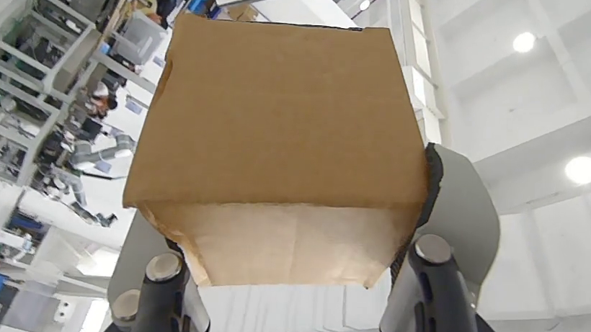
The carton @ (274,132) is approximately 7.9 cm in width.
The distance between the camera and the carton @ (274,132) comes out to 9.9 cm.
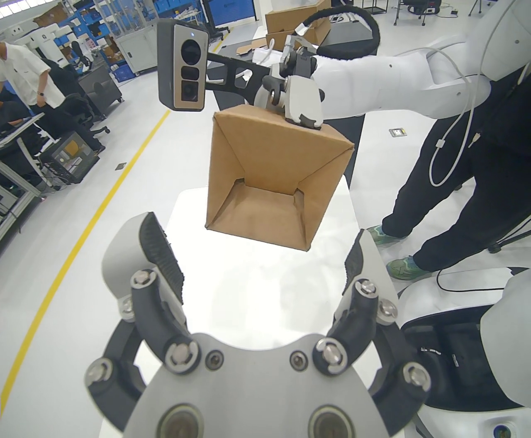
The distance between the camera and the carton @ (270,178) comes out to 13.5 cm.
